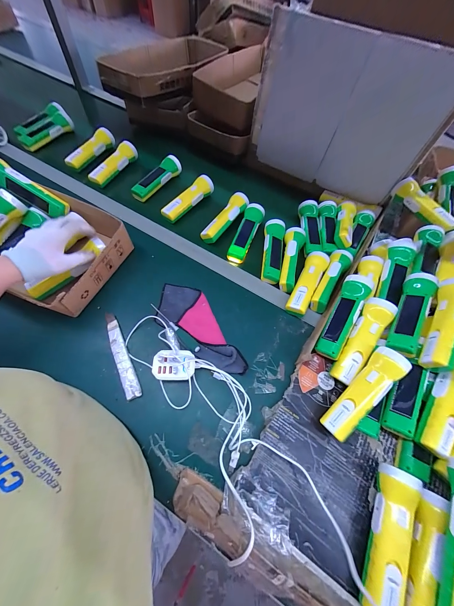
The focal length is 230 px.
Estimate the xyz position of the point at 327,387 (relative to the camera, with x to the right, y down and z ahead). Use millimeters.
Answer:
(186, 156, 422)

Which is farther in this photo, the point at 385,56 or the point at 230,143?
the point at 230,143

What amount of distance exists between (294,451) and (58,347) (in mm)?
470

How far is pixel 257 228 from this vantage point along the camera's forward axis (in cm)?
60.3

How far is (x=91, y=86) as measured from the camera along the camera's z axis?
2.954 feet

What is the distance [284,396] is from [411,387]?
0.215 metres

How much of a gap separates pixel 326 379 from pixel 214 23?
4.982 feet

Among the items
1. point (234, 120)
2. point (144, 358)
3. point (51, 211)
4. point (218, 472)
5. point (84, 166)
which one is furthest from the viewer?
point (234, 120)

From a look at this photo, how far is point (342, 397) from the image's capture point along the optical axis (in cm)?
38.0

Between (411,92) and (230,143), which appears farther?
(230,143)

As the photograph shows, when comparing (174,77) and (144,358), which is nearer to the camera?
(144,358)

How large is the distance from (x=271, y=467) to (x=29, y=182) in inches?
28.42

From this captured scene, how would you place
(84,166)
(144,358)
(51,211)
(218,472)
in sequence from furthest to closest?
1. (84,166)
2. (51,211)
3. (144,358)
4. (218,472)

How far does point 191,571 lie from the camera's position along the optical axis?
0.820 meters

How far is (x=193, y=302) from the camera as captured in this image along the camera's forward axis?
0.485m

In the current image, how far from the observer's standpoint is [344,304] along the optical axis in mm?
445

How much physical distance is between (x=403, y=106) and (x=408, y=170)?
0.516ft

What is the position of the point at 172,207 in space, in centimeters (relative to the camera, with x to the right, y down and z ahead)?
(-14.1, -24.4, 58.5)

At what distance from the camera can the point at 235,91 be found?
899 mm

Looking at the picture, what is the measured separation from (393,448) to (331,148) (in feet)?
2.484

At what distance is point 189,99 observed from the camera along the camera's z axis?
2.583ft

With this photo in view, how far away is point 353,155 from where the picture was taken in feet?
2.318

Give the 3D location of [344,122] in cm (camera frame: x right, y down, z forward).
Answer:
(31.0, -47.7, 60.1)
